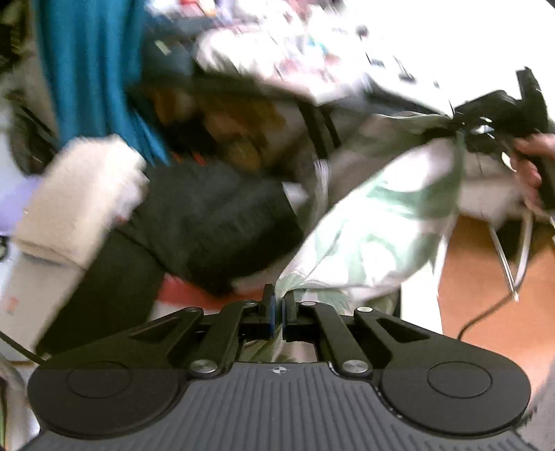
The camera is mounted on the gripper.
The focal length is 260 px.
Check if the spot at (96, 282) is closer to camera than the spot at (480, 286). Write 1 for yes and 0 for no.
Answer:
1
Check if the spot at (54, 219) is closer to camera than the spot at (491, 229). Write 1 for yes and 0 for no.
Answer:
1
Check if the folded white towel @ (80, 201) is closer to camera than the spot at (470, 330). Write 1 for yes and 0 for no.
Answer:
1
